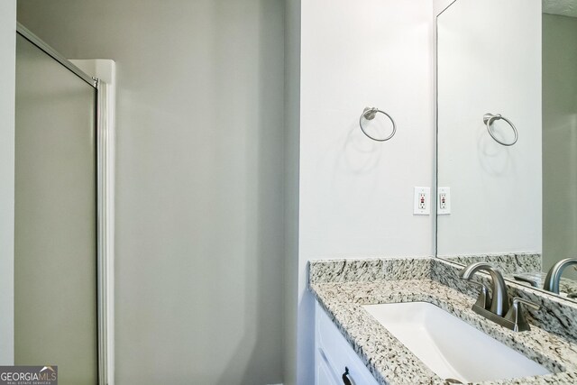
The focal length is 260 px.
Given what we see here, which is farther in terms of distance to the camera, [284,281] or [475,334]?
[284,281]

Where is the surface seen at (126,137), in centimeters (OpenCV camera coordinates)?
(-92, -31, 147)

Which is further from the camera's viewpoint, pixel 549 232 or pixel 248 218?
pixel 248 218

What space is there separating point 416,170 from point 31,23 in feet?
7.20

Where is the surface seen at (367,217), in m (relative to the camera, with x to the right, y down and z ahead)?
(0.35, 0.11, 1.17)

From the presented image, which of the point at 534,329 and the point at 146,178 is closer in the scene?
the point at 534,329

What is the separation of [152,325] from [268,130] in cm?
130

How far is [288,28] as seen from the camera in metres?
1.43

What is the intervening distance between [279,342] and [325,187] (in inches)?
41.1

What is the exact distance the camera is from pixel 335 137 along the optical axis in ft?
3.78

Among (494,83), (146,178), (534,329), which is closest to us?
(534,329)

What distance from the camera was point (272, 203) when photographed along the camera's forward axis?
1.57 meters

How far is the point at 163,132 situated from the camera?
58.8 inches

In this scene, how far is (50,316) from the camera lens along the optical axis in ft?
3.54

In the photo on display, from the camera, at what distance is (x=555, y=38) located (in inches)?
30.4

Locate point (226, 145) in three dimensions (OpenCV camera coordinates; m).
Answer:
(-0.36, -0.28, 1.53)

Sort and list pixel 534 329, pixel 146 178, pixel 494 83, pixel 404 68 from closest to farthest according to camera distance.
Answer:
pixel 534 329 → pixel 494 83 → pixel 404 68 → pixel 146 178

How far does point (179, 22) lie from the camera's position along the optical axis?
150cm

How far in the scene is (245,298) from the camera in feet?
5.07

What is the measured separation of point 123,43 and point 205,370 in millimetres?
1916

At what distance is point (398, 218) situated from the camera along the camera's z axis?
120 cm

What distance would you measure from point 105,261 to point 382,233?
1443 millimetres

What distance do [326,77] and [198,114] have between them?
78cm
